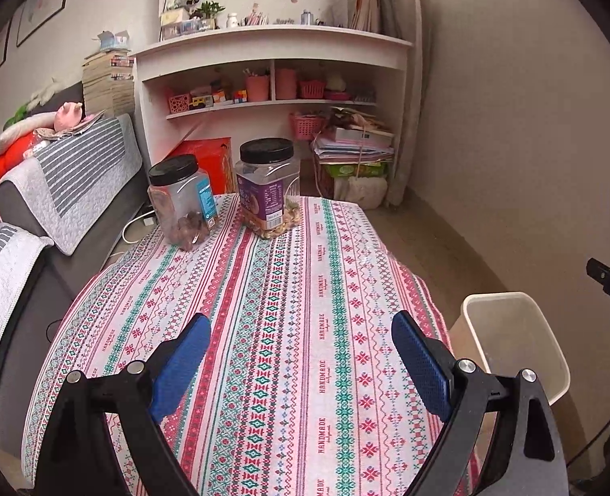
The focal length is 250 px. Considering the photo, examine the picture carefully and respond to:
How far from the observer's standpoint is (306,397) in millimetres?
238

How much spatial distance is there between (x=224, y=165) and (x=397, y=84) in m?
0.782

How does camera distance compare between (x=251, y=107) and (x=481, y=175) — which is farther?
(x=251, y=107)

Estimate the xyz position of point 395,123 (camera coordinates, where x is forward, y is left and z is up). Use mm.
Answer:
(896, -379, 522)

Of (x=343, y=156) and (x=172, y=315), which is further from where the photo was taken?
(x=343, y=156)

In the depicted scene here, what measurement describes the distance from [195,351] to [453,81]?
3.415 feet

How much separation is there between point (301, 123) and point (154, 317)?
3.320 ft

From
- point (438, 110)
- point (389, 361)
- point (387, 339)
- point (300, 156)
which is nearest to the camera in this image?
point (389, 361)

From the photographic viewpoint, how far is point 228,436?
19.6cm

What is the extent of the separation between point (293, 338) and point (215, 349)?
0.102 m

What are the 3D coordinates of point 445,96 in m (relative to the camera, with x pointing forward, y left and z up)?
(0.709, -0.541, 0.582)

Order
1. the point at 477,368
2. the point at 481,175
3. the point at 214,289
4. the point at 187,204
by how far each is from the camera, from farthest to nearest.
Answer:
the point at 481,175
the point at 187,204
the point at 214,289
the point at 477,368

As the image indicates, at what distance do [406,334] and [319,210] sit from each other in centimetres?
44.9

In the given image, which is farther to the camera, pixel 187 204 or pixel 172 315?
pixel 187 204

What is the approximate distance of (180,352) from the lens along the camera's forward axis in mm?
80

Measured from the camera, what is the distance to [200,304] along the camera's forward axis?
13.32 inches

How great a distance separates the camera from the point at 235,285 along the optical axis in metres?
0.371

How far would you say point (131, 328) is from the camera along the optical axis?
28.9cm

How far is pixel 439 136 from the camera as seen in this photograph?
81.0 centimetres

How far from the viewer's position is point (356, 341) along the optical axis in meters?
0.292

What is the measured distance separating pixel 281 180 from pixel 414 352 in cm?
36.5

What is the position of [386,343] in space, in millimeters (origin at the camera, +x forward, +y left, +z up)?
(290, -105, -123)

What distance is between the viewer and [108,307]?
313mm
